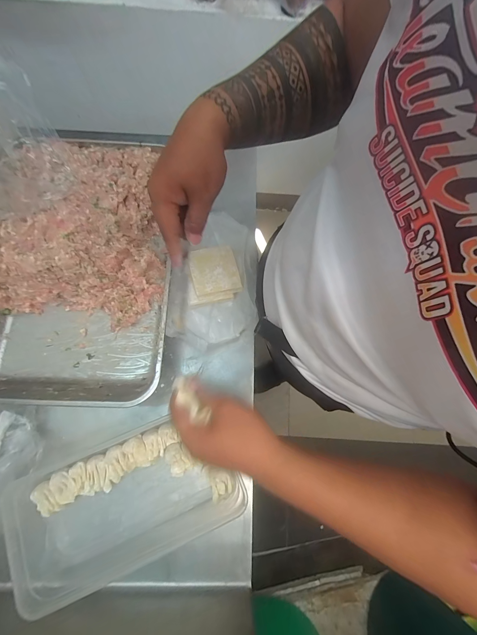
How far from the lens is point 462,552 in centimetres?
22.5

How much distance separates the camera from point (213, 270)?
0.489 metres

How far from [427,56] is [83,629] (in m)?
0.645

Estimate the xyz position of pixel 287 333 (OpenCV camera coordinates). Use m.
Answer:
(0.058, 0.018, 0.318)

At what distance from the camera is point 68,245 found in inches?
17.62

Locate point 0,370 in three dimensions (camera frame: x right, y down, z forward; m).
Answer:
(-0.410, 0.089, 0.472)

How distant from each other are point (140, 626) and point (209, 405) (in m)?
0.306

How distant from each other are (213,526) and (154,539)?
10.8 centimetres

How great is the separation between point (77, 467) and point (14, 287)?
1.032ft

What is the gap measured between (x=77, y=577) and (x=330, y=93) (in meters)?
0.739

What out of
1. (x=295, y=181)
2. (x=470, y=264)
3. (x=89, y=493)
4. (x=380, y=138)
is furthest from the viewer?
(x=295, y=181)

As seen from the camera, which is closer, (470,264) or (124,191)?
(470,264)

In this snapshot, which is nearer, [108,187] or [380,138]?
[380,138]

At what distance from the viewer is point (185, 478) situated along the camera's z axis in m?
0.439

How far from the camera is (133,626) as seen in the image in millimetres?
352

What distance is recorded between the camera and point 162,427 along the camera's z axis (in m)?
0.434

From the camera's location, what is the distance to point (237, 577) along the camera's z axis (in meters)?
0.420

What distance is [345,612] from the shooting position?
87.2 cm

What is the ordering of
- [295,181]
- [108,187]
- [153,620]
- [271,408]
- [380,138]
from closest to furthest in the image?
[380,138] < [153,620] < [108,187] < [295,181] < [271,408]

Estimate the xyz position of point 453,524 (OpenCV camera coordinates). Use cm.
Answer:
(18.9, 18.1, 23.8)

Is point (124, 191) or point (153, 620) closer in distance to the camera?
point (153, 620)

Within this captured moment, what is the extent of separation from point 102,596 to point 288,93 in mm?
689

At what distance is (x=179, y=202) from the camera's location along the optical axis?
293 mm
